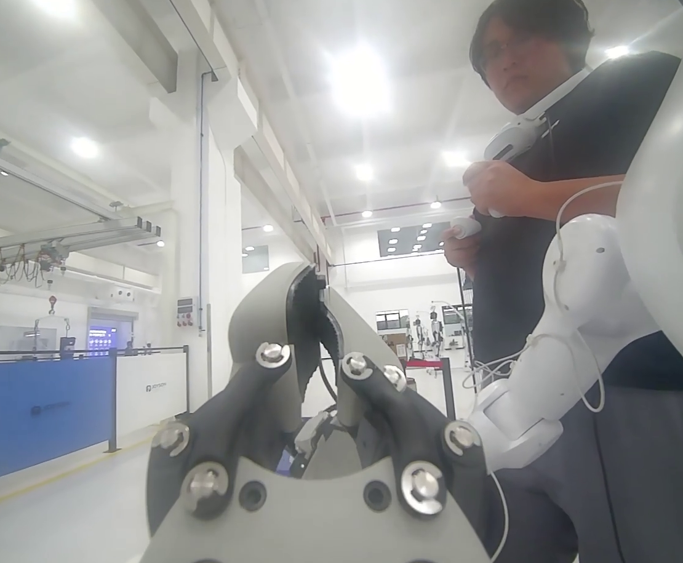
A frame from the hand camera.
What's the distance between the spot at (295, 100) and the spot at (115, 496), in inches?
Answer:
279.7in
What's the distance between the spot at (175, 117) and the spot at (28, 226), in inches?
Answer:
131.7in
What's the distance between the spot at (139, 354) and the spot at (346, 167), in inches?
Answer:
262.9in
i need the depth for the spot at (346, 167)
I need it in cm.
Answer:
812.3cm
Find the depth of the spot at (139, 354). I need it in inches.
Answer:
141.3in
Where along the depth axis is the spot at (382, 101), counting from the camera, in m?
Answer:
6.567m
